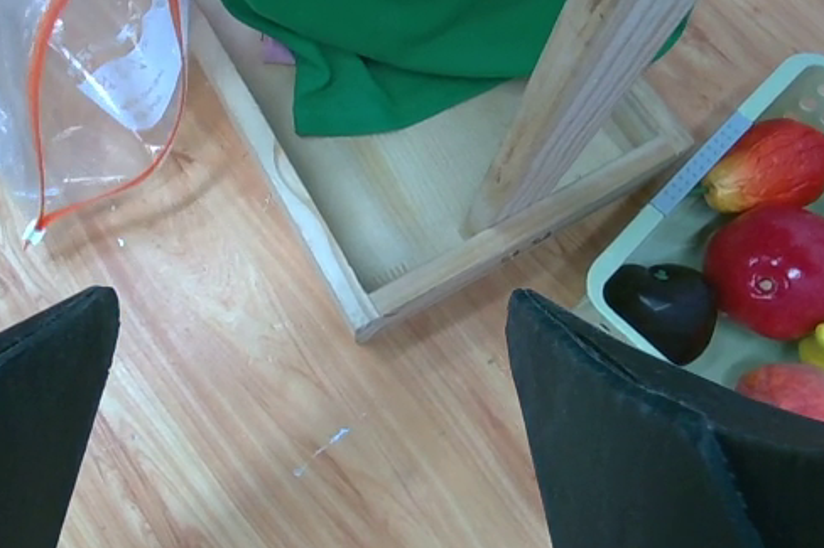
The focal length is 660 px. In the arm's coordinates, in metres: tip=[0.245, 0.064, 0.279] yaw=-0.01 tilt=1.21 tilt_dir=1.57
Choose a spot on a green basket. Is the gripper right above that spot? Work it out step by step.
Green basket: pixel (809, 90)
Where the gripper would land: (329, 403)
Error right in the image ≈ 0.288 m
Error up in the image ≈ 0.177 m
Image right, in the arm's axes = (cos(yaw), sin(yaw)) = (cos(-0.01), sin(-0.01)) = (1.000, -0.010)
Image up, in the arm's axes = (-sin(yaw), cos(yaw)) = (0.010, 1.000)
Move = error right * image right + error up * image up = 0.288 * (1.000, -0.010) + 0.177 * (0.010, 1.000) = (0.290, 0.174) m
New position = tip + move = (0.245, 0.064) + (0.290, 0.174) = (0.535, 0.238) m
Length of the move = sqrt(0.290^2 + 0.174^2) = 0.338 m
Lined up (within 0.02 m)? 0.338 >= 0.02, so no
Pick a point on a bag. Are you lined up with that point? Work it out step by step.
Bag: pixel (22, 16)
Where the gripper would land: (329, 403)
Error right in the image ≈ -0.206 m
Error up in the image ≈ 0.244 m
Image right, in the arm's axes = (cos(yaw), sin(yaw)) = (cos(-0.01), sin(-0.01)) = (1.000, -0.010)
Image up, in the arm's axes = (-sin(yaw), cos(yaw)) = (0.010, 1.000)
Move = error right * image right + error up * image up = -0.206 * (1.000, -0.010) + 0.244 * (0.010, 1.000) = (-0.204, 0.246) m
New position = tip + move = (0.245, 0.064) + (-0.204, 0.246) = (0.041, 0.310) m
Length of the move = sqrt((-0.204)^2 + 0.246^2) = 0.320 m
Lined up (within 0.02 m)? 0.320 >= 0.02, so no
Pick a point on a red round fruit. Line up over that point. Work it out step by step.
Red round fruit: pixel (784, 272)
Where the gripper would land: (329, 403)
Error right in the image ≈ 0.246 m
Error up in the image ≈ 0.062 m
Image right, in the arm's axes = (cos(yaw), sin(yaw)) = (cos(-0.01), sin(-0.01)) = (1.000, -0.010)
Image up, in the arm's axes = (-sin(yaw), cos(yaw)) = (0.010, 1.000)
Move = error right * image right + error up * image up = 0.246 * (1.000, -0.010) + 0.062 * (0.010, 1.000) = (0.247, 0.060) m
New position = tip + move = (0.245, 0.064) + (0.247, 0.060) = (0.492, 0.124) m
Length of the move = sqrt(0.247^2 + 0.060^2) = 0.254 m
Lined up to begin with (within 0.02 m)? 0.254 >= 0.02, so no
